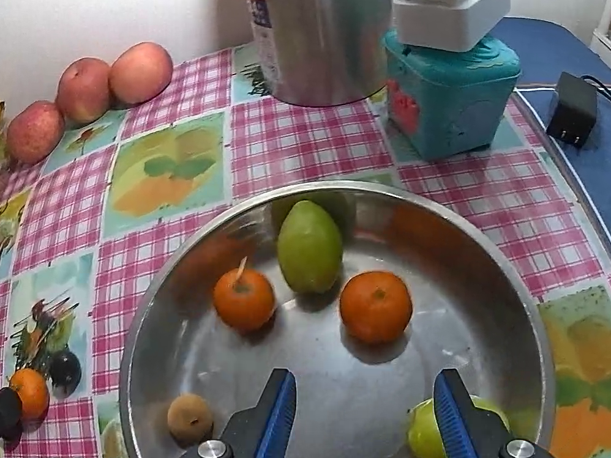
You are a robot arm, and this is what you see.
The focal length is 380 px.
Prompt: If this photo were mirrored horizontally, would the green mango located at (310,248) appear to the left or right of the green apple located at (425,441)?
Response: right

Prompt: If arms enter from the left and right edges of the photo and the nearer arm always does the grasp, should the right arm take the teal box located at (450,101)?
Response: yes

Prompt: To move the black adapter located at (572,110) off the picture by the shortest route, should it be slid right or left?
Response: right

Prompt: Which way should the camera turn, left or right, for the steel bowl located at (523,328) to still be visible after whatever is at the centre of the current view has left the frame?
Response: right

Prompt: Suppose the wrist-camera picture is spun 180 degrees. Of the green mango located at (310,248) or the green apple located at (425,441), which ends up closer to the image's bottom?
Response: the green mango

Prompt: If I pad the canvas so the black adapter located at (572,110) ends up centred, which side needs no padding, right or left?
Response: left

